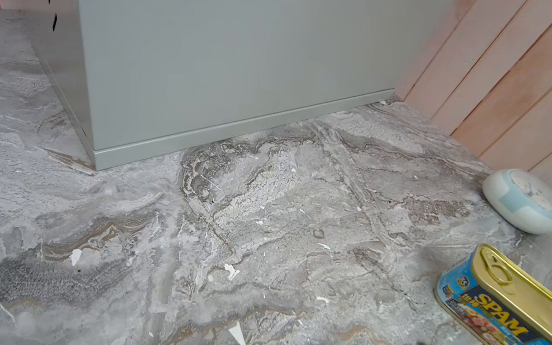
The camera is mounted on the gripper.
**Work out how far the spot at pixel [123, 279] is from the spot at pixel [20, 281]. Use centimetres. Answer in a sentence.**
Measured point to point, the spot at pixel [123, 279] and the spot at pixel [20, 281] are 6.4 centimetres apart.

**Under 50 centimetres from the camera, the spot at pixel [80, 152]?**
Yep

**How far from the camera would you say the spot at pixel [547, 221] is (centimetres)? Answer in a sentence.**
The camera sees the spot at pixel [547, 221] at a depth of 43.2 centimetres.

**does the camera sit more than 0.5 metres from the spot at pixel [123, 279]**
Nope

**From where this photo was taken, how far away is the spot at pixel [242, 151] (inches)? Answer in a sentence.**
The camera sees the spot at pixel [242, 151] at a depth of 13.7 inches.

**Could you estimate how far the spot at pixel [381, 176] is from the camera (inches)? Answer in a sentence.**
Looking through the camera, the spot at pixel [381, 176] is about 16.4 inches away.

